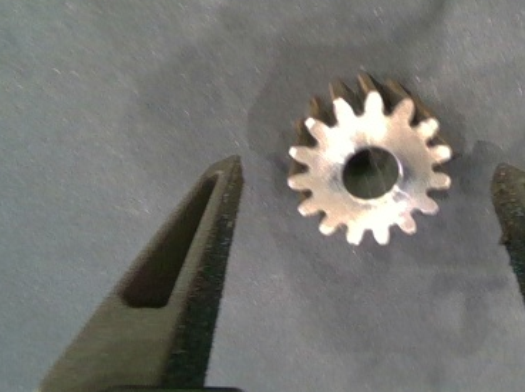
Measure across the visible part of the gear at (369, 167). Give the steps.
Physical size ≈ 3.9 cm
Edges: (341, 226), (406, 92)
Apparent size = √((406 − 341)² + (226 − 92)²) = 149 px
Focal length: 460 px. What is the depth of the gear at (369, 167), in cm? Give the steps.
Depth = focal length × physical size / apparent size = 460 × 3.9 / 149 = 12.0 cm
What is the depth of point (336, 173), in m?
0.119
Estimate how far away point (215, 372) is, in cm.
18.0
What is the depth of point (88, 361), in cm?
6.6
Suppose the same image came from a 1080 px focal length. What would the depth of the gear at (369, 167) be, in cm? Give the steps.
Depth = focal length × physical size / apparent size = 1080 × 3.9 / 149 = 28.3 cm
